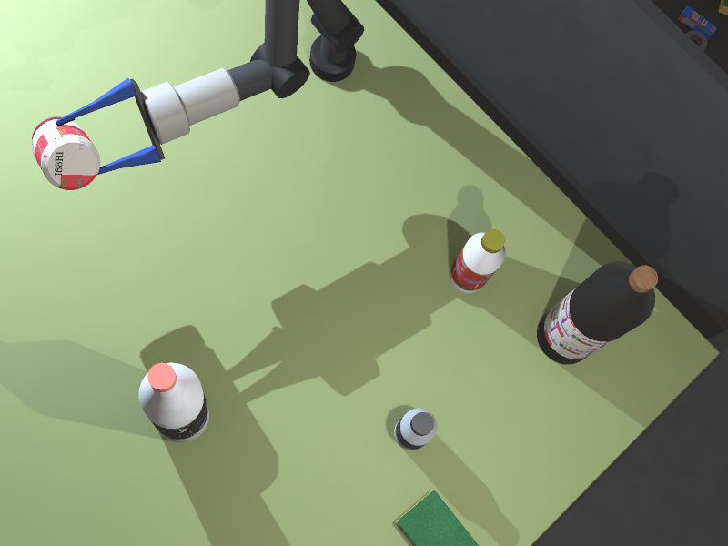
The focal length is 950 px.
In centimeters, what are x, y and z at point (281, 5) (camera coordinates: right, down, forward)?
(-9.9, -32.3, 114.9)

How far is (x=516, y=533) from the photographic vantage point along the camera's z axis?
133.7 centimetres

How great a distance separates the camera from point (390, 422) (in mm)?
1363

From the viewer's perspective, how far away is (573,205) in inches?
58.73

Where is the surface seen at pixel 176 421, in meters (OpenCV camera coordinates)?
(-0.226, 0.179, 1.143)

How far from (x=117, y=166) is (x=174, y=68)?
33.2 centimetres

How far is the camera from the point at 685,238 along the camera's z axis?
5.104 feet

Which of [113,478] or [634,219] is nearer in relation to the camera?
[113,478]

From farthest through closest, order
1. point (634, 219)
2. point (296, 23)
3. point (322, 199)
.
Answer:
point (634, 219) > point (322, 199) > point (296, 23)

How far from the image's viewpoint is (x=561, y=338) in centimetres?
133.2

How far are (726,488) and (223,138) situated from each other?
1516 millimetres

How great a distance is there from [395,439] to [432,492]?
0.094 metres

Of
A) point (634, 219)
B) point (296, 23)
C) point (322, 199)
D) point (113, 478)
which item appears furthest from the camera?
point (634, 219)

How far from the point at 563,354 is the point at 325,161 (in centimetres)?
46.2

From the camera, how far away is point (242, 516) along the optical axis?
4.277 ft

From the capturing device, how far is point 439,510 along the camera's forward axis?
1.308m

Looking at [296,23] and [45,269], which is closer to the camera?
[296,23]

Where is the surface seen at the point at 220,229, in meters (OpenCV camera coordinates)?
(-0.214, -0.064, 1.418)

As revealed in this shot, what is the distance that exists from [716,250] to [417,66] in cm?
55.9

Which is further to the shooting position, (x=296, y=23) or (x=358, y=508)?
(x=358, y=508)

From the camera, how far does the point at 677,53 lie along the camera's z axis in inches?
50.50

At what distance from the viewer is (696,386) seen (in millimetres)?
2319

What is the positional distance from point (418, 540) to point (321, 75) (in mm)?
717
